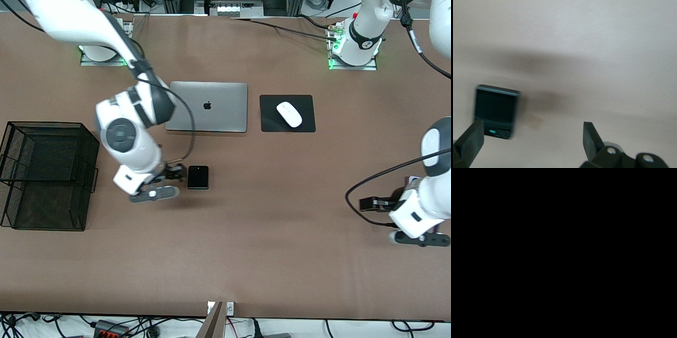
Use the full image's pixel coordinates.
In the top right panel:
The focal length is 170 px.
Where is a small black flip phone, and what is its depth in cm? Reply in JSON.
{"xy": [496, 111], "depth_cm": 27.8}
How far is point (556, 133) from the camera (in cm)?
29.2
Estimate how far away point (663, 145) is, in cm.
28.3
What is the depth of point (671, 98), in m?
0.27
